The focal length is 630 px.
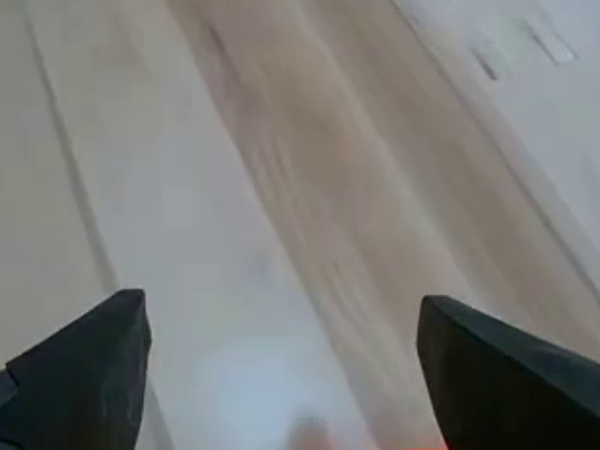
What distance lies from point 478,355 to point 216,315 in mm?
80

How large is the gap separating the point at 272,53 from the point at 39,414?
15.7cm

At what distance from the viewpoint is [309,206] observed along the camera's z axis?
17.5 cm

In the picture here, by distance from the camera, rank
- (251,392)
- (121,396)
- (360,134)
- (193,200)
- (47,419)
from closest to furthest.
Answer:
(47,419) → (121,396) → (251,392) → (193,200) → (360,134)

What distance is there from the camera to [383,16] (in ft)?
0.717

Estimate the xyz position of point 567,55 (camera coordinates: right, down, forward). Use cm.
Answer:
(9.2, -5.9, 22.8)

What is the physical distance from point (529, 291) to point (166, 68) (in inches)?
4.78

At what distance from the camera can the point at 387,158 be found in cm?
18.9

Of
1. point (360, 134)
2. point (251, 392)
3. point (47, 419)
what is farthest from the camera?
point (360, 134)

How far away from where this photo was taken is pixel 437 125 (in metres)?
0.200

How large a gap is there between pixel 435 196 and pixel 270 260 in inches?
2.13

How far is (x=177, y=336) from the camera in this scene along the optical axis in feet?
0.489

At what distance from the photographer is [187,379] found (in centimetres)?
14.5

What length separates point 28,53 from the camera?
0.588 ft

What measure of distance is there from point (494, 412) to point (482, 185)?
0.117 meters

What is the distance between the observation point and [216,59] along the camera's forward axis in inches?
7.62

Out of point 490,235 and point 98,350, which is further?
point 490,235

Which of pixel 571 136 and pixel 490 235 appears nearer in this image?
pixel 490 235

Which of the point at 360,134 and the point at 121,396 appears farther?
the point at 360,134

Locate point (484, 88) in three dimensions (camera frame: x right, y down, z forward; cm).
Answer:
(5.9, -4.5, 21.2)

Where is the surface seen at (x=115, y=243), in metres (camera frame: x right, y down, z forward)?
(-0.047, 0.005, 0.157)

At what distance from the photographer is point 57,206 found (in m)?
0.158
